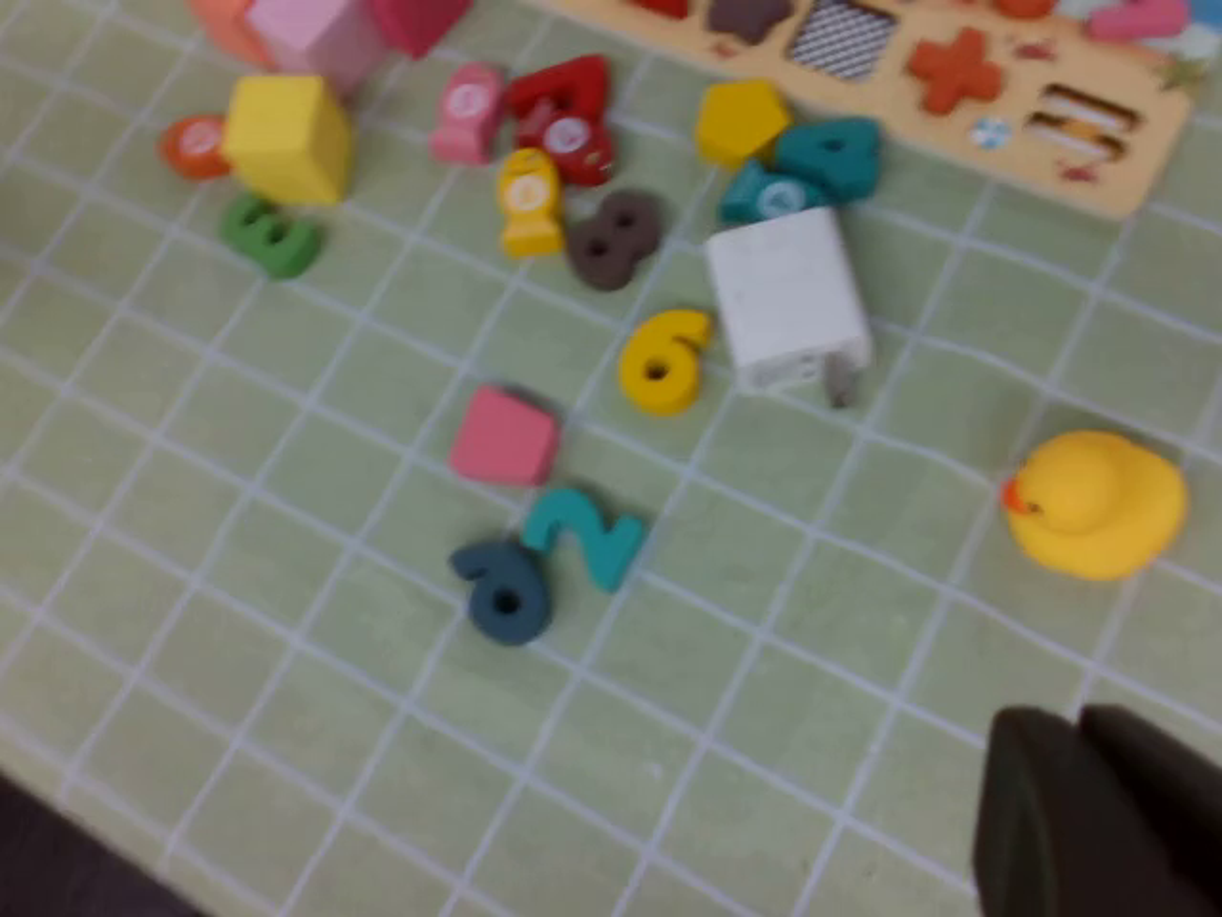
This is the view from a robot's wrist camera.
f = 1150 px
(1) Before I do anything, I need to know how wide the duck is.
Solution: 5.2 cm
